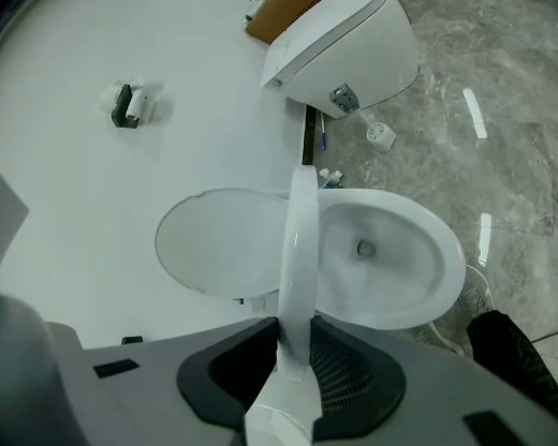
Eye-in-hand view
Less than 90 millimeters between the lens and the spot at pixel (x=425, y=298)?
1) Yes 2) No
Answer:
2)
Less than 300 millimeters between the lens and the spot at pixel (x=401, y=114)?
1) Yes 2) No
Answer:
2)
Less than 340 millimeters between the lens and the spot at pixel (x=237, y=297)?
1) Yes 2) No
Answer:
2)
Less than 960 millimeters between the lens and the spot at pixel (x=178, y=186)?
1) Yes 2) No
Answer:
1)
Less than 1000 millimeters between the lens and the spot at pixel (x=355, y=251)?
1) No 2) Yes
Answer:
2)
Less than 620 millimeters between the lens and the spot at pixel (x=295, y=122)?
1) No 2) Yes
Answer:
1)
